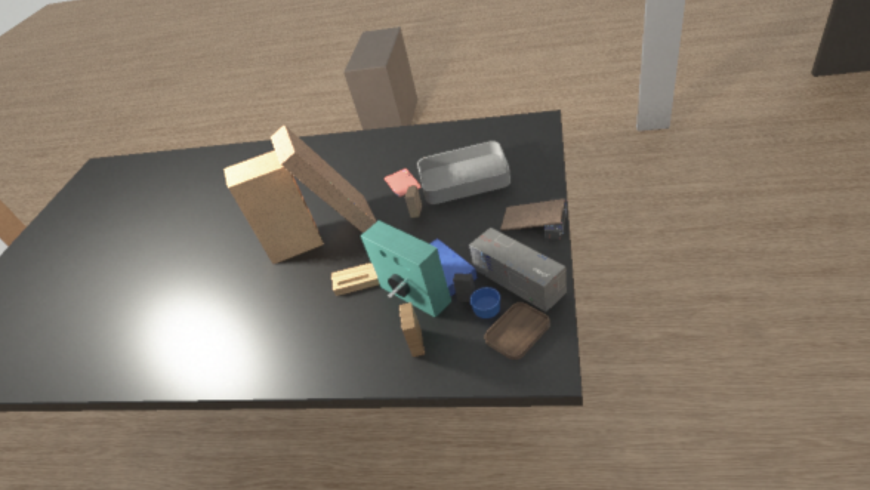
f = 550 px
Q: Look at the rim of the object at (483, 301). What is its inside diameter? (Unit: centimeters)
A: 4.6 cm.
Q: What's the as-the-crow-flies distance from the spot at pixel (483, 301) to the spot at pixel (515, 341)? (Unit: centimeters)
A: 10.1 cm.
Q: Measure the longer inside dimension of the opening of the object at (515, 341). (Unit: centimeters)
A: 9.3 cm.
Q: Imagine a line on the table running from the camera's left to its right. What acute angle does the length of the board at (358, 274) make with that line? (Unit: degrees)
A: 10 deg.
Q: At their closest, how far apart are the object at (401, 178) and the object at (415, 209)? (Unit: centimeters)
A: 4.8 cm.
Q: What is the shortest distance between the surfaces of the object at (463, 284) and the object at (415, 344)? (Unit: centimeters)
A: 8.2 cm.
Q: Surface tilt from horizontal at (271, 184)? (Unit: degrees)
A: 90 deg.
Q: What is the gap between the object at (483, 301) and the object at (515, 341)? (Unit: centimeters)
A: 1.4 cm.
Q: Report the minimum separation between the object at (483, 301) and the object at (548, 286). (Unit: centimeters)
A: 2.8 cm.
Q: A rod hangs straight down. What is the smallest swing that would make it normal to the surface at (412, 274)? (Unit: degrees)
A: 87 deg.
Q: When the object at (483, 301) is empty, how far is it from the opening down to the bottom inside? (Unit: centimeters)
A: 1.9 cm.
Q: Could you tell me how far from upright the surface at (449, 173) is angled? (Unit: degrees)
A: 90 deg.
